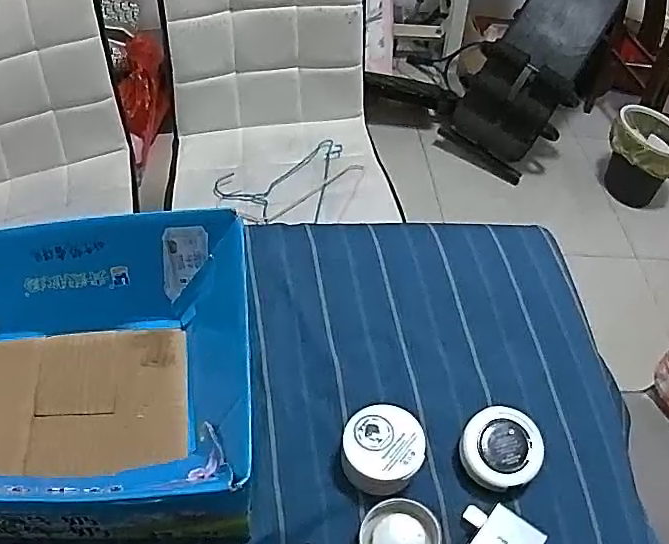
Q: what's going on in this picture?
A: it's a room with a tiled floor, where an open box and some small round containers sit on a striped cloth in front of two padded chairs.
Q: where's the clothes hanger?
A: it's on the seat of one of the padded chairs.
Q: Need the closer of the bin seen at (647, 152) and the open blue cardboard box seen at (229, 337) to the camera.
A: the open blue cardboard box
Q: How far back from the lens is the point at (284, 57)? Measure in cm.
A: 116.9cm
Q: how far away is the open tin seen at (399, 539) from the camera in this shot
Measure in cm.
A: 42.9cm
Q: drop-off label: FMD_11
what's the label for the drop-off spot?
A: FMD_11
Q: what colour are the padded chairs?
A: they're white with black edges.
